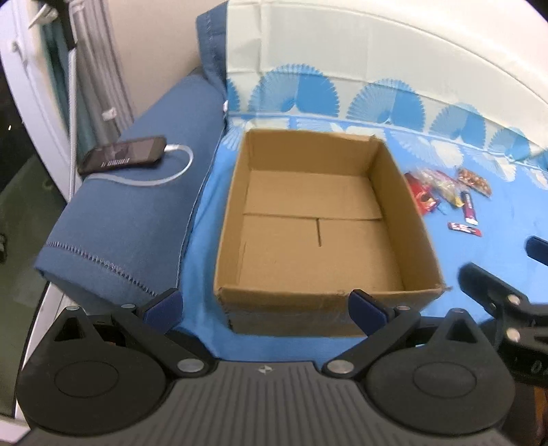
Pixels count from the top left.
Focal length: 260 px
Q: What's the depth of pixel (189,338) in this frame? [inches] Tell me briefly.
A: Estimated at 13.7 inches.
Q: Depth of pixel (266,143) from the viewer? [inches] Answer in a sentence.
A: That's 19.1 inches.
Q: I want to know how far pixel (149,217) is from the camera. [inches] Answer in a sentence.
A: That's 13.0 inches.
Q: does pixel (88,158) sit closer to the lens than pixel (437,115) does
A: Yes.
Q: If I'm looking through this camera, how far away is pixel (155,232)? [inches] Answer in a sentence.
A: It's roughly 13.1 inches from the lens.
